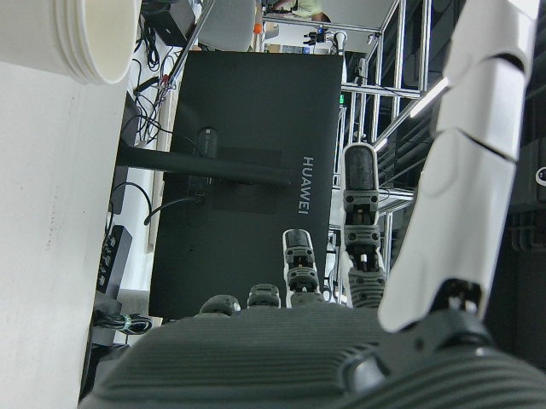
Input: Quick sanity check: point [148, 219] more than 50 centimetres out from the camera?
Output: Yes
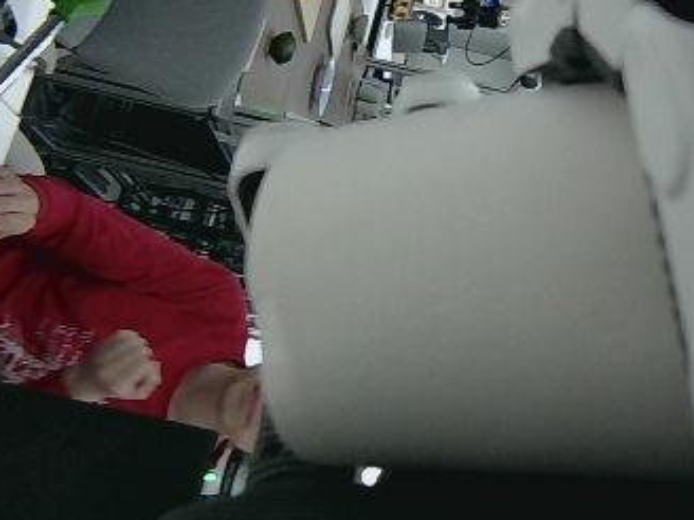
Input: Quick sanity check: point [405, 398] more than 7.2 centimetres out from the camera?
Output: Yes
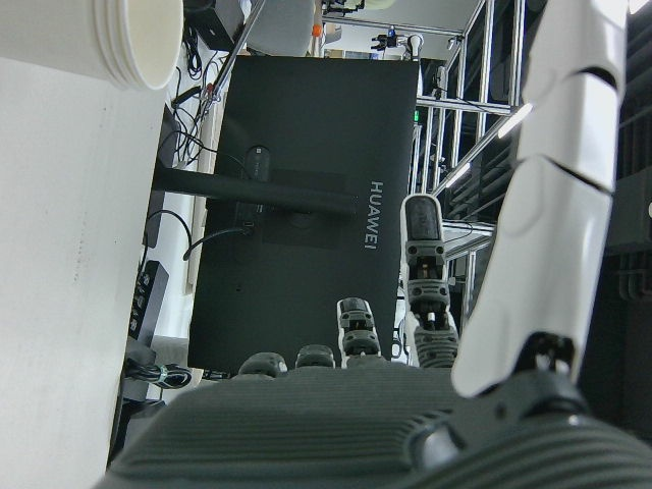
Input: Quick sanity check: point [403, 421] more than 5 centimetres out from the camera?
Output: Yes
